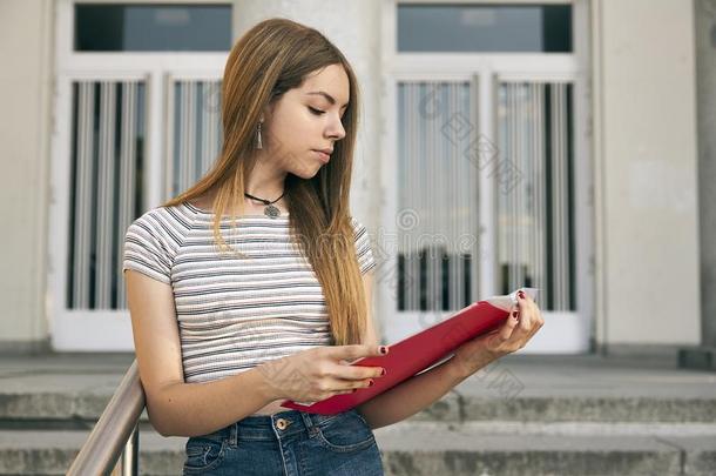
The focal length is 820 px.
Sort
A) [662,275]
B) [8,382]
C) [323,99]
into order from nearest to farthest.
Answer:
1. [323,99]
2. [8,382]
3. [662,275]

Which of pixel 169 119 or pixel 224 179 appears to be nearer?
pixel 224 179

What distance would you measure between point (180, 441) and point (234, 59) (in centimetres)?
246

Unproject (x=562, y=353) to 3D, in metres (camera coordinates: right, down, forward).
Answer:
(1.76, 0.99, 7.02)

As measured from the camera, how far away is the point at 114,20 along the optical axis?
7.43 m

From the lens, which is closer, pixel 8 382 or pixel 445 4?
pixel 8 382

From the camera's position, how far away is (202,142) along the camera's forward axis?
7207 mm

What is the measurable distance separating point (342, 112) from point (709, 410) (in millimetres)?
3185

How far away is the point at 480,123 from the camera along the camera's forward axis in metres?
7.12

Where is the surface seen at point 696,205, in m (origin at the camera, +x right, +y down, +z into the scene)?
(2.86, -0.28, 6.90)

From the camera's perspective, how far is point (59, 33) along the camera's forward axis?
732 centimetres

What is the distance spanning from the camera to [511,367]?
19.2 feet

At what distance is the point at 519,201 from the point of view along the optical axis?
7.14 metres

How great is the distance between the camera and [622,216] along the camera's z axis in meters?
6.92

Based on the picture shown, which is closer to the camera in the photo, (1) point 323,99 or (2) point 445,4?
(1) point 323,99

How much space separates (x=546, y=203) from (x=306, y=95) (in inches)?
233

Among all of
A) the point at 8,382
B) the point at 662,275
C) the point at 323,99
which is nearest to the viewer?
the point at 323,99

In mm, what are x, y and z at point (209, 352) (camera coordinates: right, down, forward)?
(-258, 198, 1418)

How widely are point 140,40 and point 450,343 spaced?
21.9 ft

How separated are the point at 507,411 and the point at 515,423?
0.22 ft

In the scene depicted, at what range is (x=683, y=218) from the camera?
6891mm

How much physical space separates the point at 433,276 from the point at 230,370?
577 cm

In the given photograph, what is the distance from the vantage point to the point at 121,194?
23.9ft
